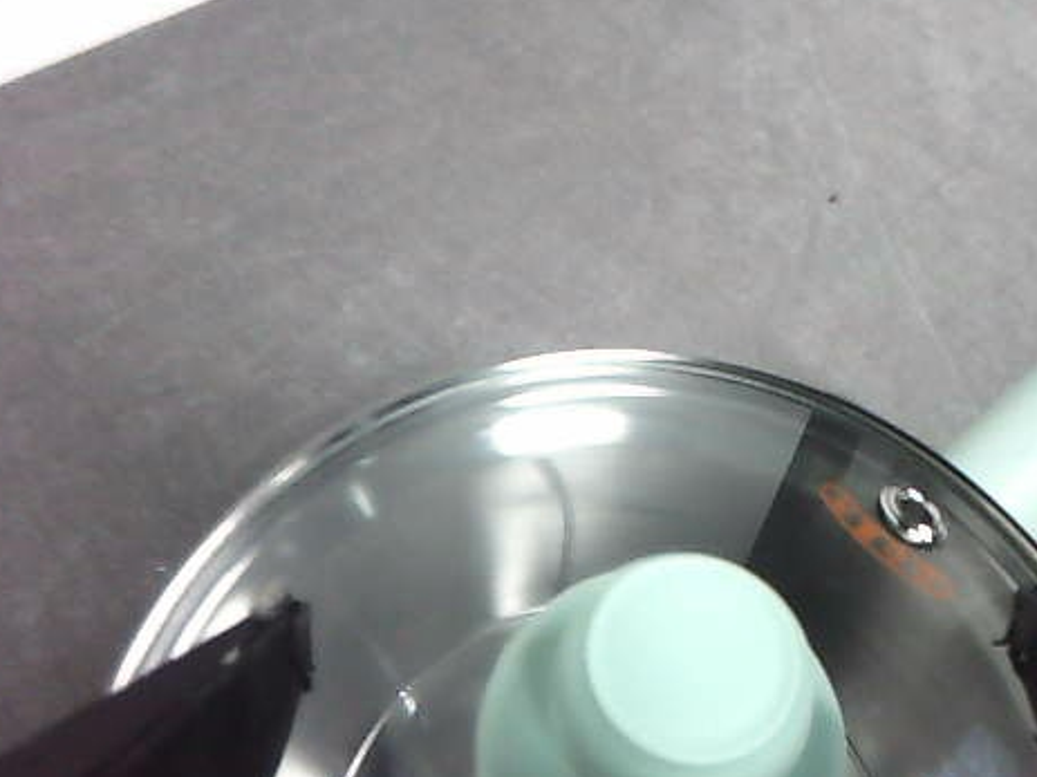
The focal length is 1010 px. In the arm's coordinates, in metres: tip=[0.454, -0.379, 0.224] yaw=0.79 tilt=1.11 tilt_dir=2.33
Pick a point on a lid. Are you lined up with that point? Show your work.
Lid: at (426, 525)
Where the gripper would land if lowered straight down: (672, 623)
Gap right in the picture ≈ -0.039 m
Gap up in the picture ≈ 0.036 m
Picture right, in the arm's axes = (cos(yaw), sin(yaw)) = (cos(0.79), sin(0.79)) = (0.704, 0.710)
Picture up, in the arm's axes = (-sin(yaw), cos(yaw)) = (-0.710, 0.704)
Move = gap right × picture right + gap up × picture up = -0.039 × (0.704, 0.710) + 0.036 × (-0.710, 0.704) = (-0.053, -0.002) m
New position = tip + move = (0.454, -0.379) + (-0.053, -0.002) = (0.401, -0.381) m
Distance to move = √((-0.053)² + (-0.002)²) = 0.053 m
Lined up (within 0.02 m)? 0.053 ≥ 0.02, so no
